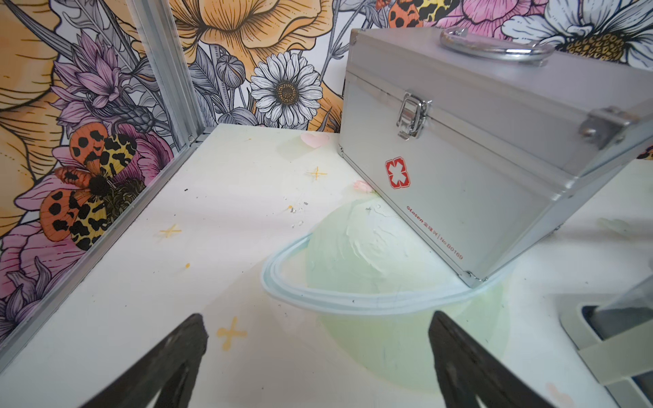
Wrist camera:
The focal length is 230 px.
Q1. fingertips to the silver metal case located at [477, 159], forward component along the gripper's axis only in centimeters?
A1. 11 cm

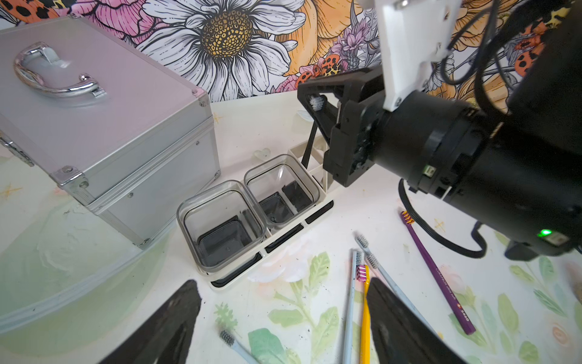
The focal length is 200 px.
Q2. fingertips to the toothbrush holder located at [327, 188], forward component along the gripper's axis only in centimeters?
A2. 15 cm

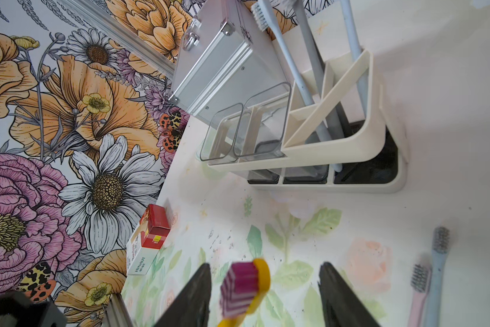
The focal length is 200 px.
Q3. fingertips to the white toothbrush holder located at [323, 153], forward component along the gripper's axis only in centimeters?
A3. 8 cm

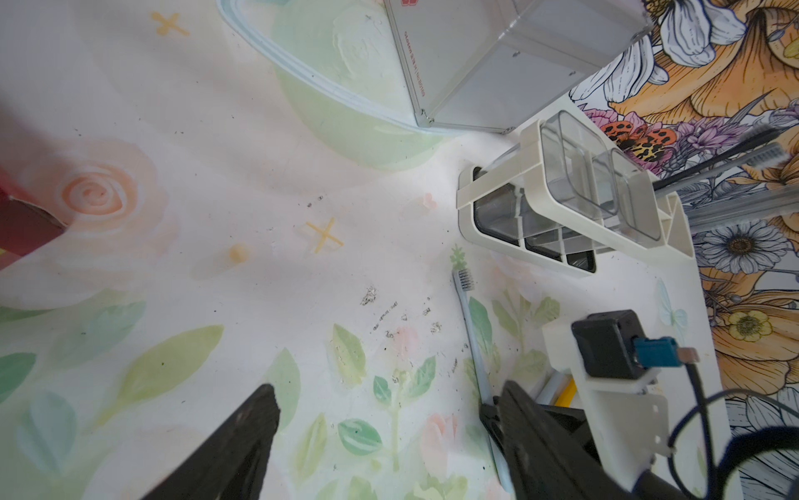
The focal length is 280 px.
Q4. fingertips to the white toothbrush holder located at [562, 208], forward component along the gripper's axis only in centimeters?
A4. 15 cm

